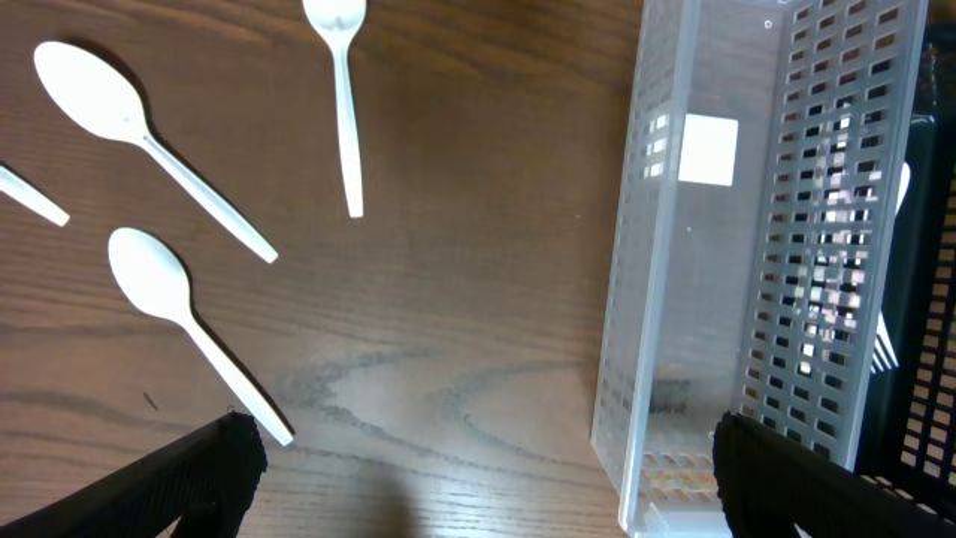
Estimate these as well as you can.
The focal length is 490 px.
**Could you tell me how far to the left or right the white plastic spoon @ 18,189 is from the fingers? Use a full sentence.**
The TCP must translate sideways to align with the white plastic spoon @ 18,189, by 27.4 cm to the left.

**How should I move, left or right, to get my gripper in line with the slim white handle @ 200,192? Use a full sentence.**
With the gripper as reference, the slim white handle @ 200,192 sits to the left.

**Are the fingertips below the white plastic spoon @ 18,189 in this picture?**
Yep.

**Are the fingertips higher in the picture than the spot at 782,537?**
Yep.

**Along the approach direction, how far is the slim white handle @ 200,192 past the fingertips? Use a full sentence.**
Only counting the approach direction, the slim white handle @ 200,192 is forward of the fingertip plane by 21.6 cm.

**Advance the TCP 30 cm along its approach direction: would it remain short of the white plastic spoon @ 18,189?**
nope

